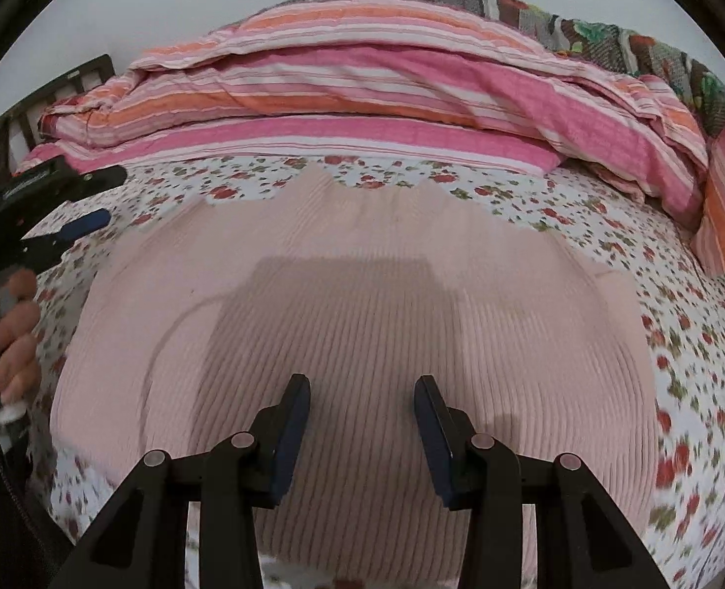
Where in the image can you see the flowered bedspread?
(691, 346)

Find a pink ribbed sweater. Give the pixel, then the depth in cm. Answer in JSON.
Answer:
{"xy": [356, 326], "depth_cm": 16.8}

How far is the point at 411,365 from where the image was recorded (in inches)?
5.80

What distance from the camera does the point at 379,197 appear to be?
0.917ft

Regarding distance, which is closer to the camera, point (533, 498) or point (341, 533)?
point (533, 498)

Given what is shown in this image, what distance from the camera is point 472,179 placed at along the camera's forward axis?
0.307m

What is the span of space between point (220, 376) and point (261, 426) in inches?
2.75

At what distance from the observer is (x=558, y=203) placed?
285 millimetres

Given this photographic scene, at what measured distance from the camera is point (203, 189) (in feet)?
1.001

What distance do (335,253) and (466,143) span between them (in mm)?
259

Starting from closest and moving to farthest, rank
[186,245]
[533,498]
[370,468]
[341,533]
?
[533,498] < [341,533] < [370,468] < [186,245]

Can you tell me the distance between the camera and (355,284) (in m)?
0.196

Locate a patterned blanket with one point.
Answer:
[603,36]

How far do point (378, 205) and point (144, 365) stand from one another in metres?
0.229

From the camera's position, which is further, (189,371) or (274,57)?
(274,57)

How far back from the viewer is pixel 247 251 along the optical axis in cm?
22.6

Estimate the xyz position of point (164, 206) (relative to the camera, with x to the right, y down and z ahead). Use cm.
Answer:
(-22.7, -10.4, 28.4)

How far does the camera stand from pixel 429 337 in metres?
0.160

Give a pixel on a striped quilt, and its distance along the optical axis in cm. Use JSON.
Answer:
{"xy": [386, 100], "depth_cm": 35.6}

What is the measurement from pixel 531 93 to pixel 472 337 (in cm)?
34.9

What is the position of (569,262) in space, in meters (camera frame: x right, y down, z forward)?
(0.162, -0.027, 0.197)
